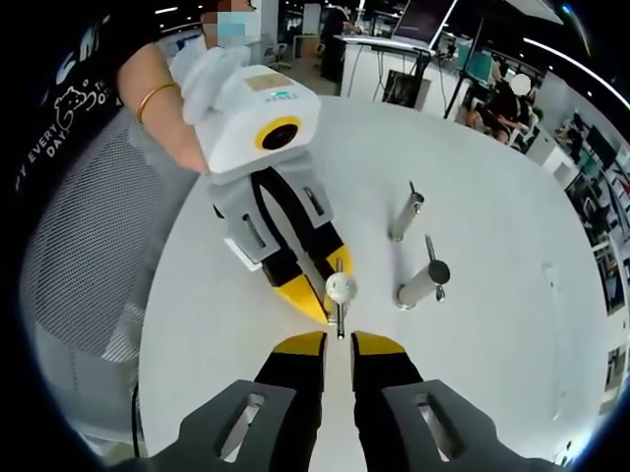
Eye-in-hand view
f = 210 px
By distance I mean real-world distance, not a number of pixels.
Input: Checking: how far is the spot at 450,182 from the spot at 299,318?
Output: Approximately 0.295 m
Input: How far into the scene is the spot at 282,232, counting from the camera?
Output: Approximately 0.216 m
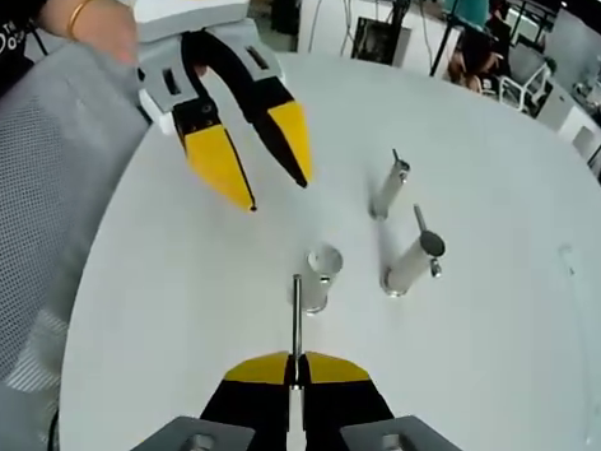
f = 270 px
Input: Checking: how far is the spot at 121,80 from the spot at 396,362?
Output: Approximately 0.426 m
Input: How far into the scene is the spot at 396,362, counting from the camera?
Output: Approximately 0.172 m
